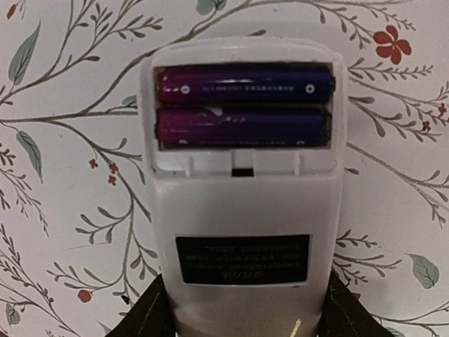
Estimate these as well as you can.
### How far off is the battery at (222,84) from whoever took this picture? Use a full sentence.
The depth at the battery at (222,84) is 6.4cm.

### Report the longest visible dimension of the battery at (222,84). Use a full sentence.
At its longest, the battery at (222,84) measures roughly 4.3cm.

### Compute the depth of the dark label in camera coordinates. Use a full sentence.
As far as I can tell, the dark label is 7.2cm from the camera.

